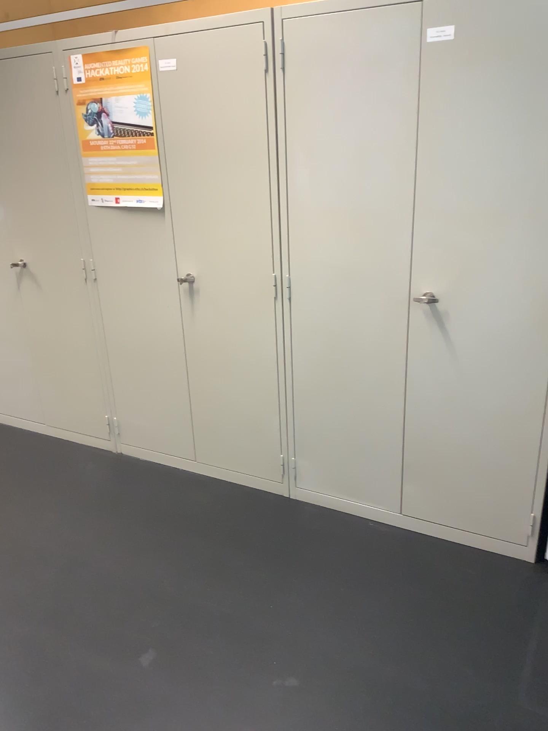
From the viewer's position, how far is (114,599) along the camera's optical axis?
2.10 meters

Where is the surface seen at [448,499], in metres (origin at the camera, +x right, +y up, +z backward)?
(0.67, -0.54, -2.31)

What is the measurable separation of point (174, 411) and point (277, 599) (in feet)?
3.53

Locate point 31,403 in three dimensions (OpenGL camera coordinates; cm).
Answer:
(-132, -25, -334)

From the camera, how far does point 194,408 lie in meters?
2.79

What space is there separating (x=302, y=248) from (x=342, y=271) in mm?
176

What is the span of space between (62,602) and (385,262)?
1.62m

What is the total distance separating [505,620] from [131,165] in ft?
7.14

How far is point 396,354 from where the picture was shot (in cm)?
222

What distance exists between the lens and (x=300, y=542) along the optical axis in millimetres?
2373

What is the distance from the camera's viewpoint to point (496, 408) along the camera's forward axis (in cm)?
210

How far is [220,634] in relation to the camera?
6.36 ft

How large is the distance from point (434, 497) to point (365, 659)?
0.72 m

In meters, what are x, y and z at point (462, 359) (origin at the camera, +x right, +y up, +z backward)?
(0.66, -0.01, -2.10)

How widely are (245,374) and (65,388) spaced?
3.72 ft

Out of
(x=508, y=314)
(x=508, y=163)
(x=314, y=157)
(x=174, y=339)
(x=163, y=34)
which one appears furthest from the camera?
(x=174, y=339)

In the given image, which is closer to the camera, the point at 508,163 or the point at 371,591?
the point at 508,163

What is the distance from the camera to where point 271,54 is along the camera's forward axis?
2072 mm

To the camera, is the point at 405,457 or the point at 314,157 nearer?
the point at 314,157

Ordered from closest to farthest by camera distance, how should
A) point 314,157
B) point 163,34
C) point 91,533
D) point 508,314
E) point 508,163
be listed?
point 508,163, point 508,314, point 314,157, point 163,34, point 91,533

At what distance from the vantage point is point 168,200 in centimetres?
248

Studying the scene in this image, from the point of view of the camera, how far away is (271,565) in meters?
2.25

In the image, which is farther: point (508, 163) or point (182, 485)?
point (182, 485)
